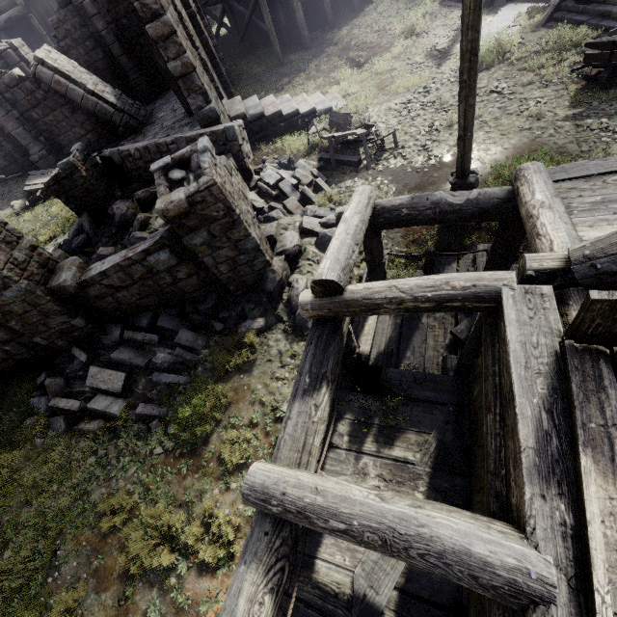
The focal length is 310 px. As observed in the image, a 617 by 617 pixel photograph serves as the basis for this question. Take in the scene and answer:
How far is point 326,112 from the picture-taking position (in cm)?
1401

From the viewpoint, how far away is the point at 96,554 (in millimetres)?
5426

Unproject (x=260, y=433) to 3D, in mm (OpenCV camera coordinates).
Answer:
(-949, 2483, 6137)

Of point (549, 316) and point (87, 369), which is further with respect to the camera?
point (87, 369)

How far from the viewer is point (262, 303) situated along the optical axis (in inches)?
301

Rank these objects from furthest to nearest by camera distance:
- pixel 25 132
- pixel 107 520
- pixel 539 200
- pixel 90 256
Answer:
1. pixel 25 132
2. pixel 90 256
3. pixel 107 520
4. pixel 539 200

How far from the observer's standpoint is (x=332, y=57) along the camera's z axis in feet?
62.7

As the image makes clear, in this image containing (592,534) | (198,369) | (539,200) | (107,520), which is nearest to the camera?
(592,534)

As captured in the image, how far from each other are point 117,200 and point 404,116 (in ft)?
35.6

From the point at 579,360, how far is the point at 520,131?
9845 mm

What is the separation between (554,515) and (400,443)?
11.2ft

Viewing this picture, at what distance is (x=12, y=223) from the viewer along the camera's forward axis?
14.1m

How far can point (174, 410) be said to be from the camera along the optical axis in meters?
6.80

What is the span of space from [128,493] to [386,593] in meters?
4.88

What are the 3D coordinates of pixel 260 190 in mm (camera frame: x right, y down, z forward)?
(-1611, -3987, 10414)

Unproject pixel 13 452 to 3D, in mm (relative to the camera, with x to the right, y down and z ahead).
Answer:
(-6540, 3190, 6828)

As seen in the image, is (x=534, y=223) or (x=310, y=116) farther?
(x=310, y=116)

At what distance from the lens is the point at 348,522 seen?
2406 millimetres

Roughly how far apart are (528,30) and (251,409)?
17.4 m

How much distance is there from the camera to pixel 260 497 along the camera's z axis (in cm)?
291

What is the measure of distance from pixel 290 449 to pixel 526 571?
2244mm

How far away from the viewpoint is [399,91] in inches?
504

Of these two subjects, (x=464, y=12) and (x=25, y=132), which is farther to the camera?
(x=25, y=132)
